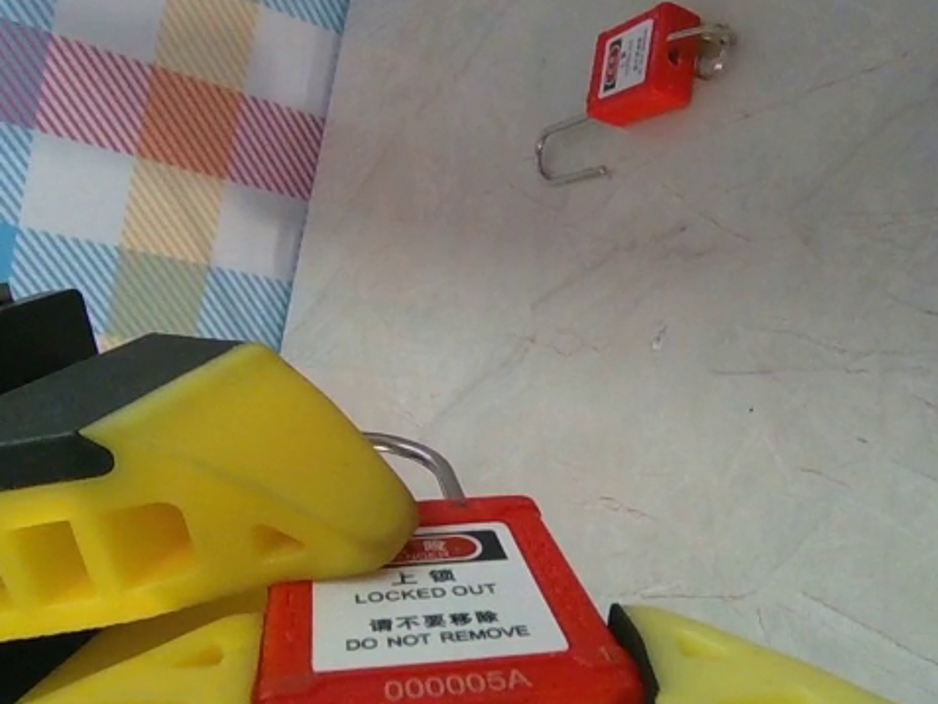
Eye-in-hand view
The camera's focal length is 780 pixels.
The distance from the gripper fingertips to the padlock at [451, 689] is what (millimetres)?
20 millimetres
